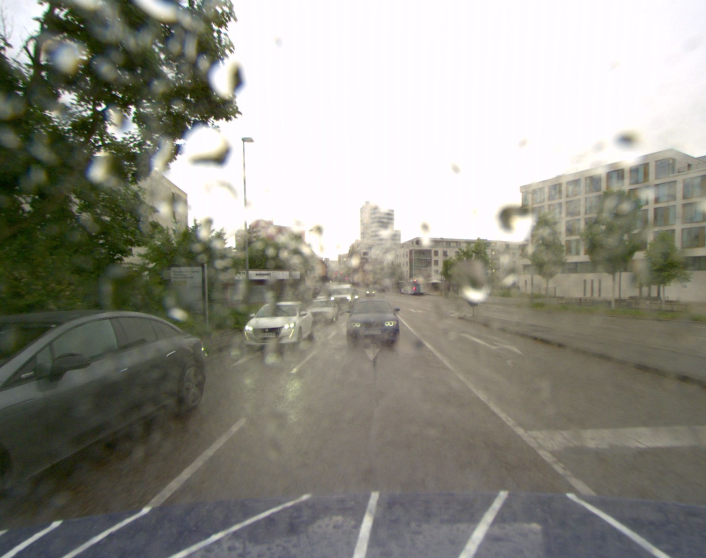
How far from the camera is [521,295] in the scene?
34.3 m

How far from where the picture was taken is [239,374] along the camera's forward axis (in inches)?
339

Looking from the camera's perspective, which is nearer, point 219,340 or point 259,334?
point 259,334

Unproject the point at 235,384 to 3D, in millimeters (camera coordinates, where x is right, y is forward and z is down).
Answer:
(-2301, 7628, 2125)

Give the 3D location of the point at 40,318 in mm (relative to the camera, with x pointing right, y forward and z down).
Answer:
(-6080, 7839, 796)

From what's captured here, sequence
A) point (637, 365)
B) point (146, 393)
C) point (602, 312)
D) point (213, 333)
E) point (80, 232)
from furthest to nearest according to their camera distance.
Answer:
1. point (602, 312)
2. point (213, 333)
3. point (80, 232)
4. point (637, 365)
5. point (146, 393)

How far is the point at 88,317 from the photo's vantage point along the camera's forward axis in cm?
978

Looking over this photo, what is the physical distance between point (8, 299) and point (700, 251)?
64.9 metres

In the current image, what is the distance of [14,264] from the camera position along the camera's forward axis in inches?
317

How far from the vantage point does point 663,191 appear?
5100cm

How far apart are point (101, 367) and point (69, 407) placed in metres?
0.93

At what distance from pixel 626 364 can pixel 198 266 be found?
15418 mm

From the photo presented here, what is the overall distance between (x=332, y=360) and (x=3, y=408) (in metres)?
7.40

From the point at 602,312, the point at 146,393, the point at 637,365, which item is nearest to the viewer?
the point at 146,393

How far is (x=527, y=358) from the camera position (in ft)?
28.1

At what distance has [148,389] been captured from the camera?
4.53 metres

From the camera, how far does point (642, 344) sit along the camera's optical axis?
9.94 metres

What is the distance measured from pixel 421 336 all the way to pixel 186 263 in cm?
1011

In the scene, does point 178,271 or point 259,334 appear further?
point 178,271

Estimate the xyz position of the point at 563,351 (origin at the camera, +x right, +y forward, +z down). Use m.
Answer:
(5.33, 9.19, 1.85)

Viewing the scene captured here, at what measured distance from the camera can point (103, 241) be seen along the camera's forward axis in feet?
35.9

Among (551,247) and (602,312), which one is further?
(551,247)

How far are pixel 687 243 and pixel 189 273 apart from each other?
61.1m
